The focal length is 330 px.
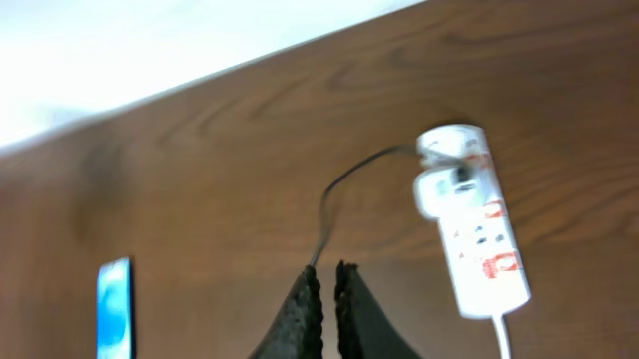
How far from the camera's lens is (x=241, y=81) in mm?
551

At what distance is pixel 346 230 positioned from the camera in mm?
417

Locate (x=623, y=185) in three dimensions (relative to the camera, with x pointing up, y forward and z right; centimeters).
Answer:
(-0.8, 32.5, 31.0)

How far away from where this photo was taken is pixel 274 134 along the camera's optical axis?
0.497 meters

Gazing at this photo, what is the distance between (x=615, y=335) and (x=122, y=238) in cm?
66.5

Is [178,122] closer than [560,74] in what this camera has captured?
No

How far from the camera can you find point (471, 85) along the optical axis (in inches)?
16.07

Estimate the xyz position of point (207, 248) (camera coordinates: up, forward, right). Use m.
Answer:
(-0.107, 0.486, -0.164)

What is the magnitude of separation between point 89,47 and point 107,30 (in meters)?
0.056

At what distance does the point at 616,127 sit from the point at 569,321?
209 mm

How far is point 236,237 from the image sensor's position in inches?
18.64

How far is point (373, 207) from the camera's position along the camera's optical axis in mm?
413

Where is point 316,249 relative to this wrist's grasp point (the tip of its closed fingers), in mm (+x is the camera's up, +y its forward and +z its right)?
(-59, 330, 0)

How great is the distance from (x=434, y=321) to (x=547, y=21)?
1.265ft

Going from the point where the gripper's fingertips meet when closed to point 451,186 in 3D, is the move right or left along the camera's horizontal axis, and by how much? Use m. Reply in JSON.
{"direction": "right", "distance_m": 0.138}

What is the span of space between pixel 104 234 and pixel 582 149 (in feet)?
2.350

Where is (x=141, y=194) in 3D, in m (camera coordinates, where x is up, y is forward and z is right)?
(-0.030, 0.566, -0.307)

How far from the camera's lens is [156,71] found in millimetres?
564

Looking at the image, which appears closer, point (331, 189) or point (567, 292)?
point (567, 292)

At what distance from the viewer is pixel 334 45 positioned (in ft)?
1.644

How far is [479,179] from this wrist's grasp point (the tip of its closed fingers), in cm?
28.2

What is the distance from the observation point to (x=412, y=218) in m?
0.391

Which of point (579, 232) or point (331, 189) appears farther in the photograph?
point (331, 189)

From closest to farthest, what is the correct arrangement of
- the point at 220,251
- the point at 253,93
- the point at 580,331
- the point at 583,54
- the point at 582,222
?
1. the point at 580,331
2. the point at 582,222
3. the point at 583,54
4. the point at 220,251
5. the point at 253,93

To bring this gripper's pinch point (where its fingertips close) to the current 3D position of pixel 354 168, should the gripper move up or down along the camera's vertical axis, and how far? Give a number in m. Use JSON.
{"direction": "up", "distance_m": 0.048}

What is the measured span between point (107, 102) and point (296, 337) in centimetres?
73.0

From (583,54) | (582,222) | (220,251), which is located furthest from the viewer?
(220,251)
